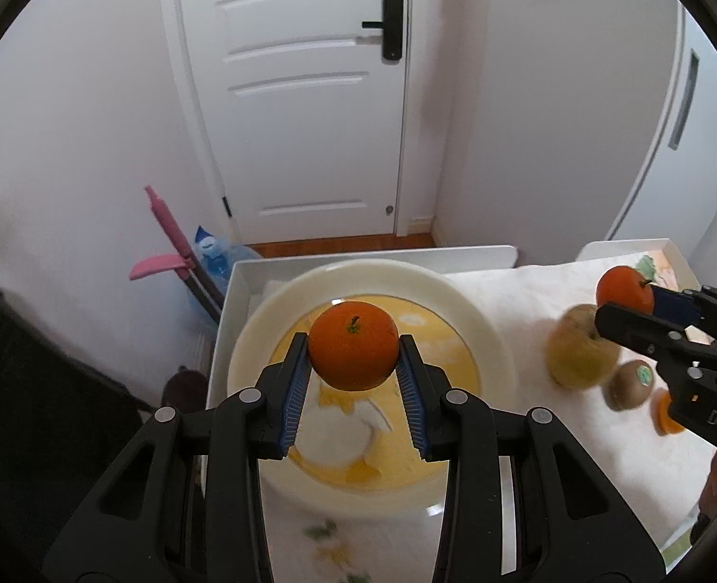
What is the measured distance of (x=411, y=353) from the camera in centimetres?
10.3

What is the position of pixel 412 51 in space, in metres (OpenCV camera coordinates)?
(0.181, -0.777, 0.698)

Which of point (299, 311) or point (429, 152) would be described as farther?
point (429, 152)

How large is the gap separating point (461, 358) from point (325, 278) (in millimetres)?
127

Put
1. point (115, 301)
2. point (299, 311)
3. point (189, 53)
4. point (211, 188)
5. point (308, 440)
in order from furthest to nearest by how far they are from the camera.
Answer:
point (211, 188), point (189, 53), point (115, 301), point (299, 311), point (308, 440)

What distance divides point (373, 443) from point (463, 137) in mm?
993

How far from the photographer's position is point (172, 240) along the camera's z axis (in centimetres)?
31.2

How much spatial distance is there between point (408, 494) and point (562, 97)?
664 millimetres

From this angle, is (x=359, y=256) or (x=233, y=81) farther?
(x=233, y=81)

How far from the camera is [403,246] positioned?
1349 mm

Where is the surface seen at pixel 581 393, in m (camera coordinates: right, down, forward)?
(0.199, 0.096, 0.191)

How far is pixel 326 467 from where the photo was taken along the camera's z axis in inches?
6.56

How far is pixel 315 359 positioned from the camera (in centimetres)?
10.4

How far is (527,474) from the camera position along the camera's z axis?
5.4 cm

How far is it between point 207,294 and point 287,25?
84.2cm

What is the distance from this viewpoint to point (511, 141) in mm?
598

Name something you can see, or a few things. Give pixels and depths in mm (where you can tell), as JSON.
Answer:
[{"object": "cream plate", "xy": [478, 319], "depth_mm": 214}, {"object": "white table", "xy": [536, 286], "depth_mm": 262}, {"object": "green sticker", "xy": [644, 375]}]

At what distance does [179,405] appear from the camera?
657 mm
